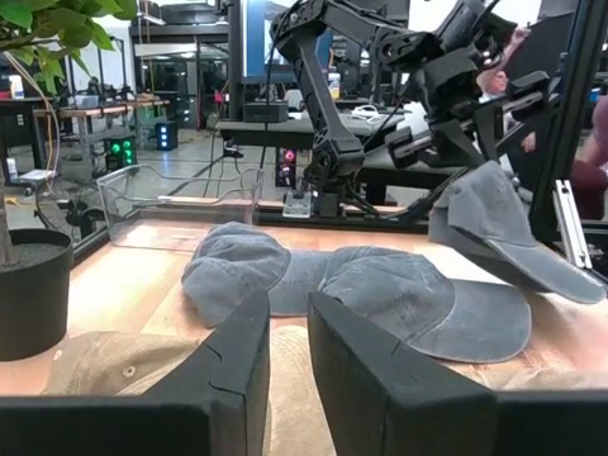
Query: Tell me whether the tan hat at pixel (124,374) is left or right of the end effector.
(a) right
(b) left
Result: b
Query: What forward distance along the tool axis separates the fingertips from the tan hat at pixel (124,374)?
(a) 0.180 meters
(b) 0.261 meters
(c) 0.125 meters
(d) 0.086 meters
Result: c
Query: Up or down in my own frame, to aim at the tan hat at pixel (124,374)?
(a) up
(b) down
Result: b
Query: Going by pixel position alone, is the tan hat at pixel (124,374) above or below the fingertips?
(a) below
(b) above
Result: a
